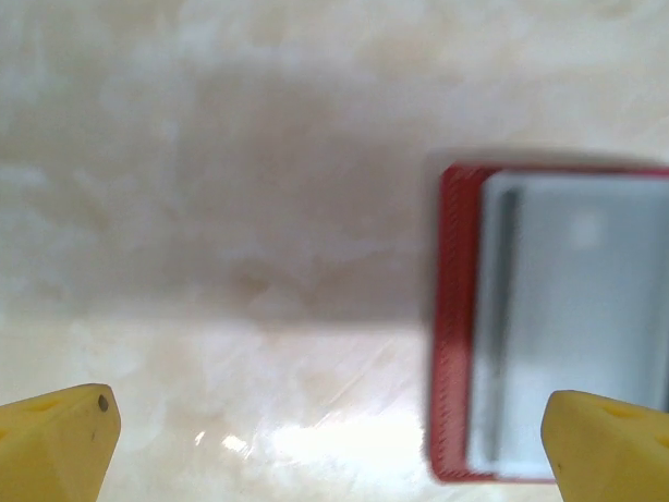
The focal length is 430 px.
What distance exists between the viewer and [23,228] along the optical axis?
139mm

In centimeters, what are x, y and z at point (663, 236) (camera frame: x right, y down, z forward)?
(10.8, -0.5, 14.1)

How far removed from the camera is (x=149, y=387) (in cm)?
14.4

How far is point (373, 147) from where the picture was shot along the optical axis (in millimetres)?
138

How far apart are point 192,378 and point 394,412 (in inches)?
2.74

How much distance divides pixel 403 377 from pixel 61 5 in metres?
0.164

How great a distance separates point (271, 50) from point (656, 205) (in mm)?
134

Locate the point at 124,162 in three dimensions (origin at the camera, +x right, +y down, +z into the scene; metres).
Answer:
(-0.068, -0.029, 0.138)

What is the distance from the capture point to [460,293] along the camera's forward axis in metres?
0.142

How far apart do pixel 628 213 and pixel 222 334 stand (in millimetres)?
139

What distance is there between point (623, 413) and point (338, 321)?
82 mm

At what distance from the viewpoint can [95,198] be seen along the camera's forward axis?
13.9 cm

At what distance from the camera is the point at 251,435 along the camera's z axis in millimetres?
145

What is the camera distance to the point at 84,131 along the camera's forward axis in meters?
0.137

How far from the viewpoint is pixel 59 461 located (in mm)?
74

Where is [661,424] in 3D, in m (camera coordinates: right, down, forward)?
(0.057, 0.030, 0.075)

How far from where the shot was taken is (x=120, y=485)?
0.480 ft

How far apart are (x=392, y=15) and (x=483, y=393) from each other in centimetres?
12.7
